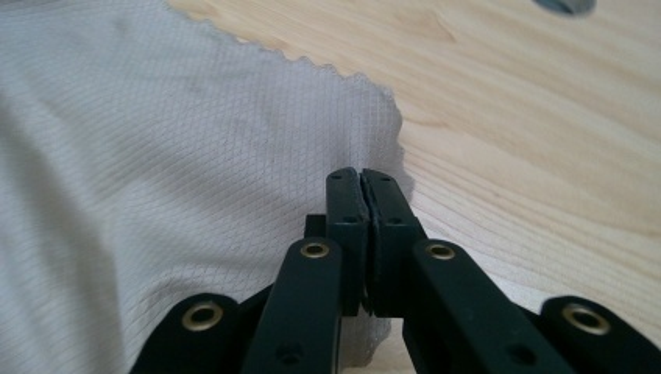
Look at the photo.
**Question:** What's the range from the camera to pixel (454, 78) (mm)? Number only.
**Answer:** 187

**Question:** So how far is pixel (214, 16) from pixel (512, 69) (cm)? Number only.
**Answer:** 17.4

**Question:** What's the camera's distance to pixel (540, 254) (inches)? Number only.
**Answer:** 5.8

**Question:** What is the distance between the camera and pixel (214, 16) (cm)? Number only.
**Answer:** 19.5

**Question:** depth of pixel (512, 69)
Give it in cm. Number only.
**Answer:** 19.4

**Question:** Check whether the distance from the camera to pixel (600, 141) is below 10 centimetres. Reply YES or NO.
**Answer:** NO

